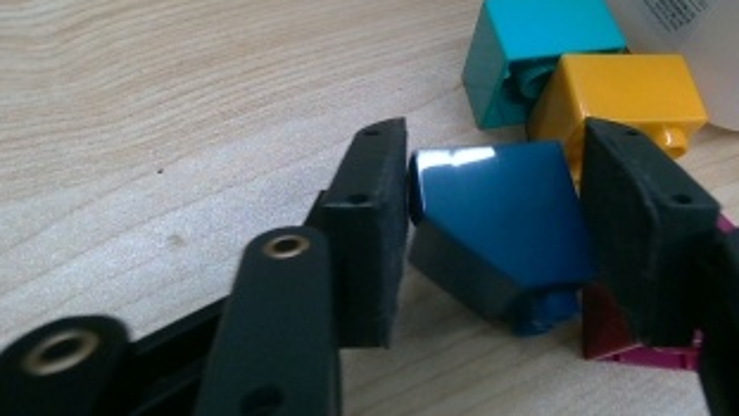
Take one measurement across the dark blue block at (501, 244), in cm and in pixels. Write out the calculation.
Real size: about 3.3 cm
Endpoints: (494, 145), (508, 327)
Size in pixels = sqrt((508 - 494)^2 + (327 - 145)^2) = 183 px
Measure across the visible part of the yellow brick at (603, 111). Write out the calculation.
Real size: about 4.2 cm
Endpoints: (528, 135), (694, 84)
Size in pixels = sqrt((694 - 528)^2 + (135 - 84)^2) = 174 px
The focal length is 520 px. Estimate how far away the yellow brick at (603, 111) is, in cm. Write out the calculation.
Depth = focal length * real size / size in pixels = 520 * 4.2 / 174 = 12.6 cm
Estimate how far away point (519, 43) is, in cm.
12.0
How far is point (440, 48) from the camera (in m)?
0.155
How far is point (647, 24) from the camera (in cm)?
13.8
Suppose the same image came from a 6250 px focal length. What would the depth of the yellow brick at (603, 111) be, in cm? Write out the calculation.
Depth = focal length * real size / size in pixels = 6250 * 4.2 / 174 = 150.9 cm
